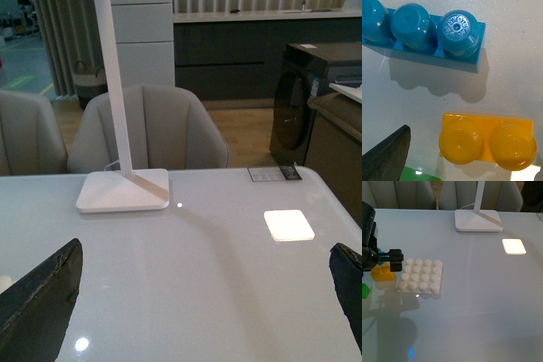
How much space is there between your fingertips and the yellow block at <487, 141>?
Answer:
0.6 in
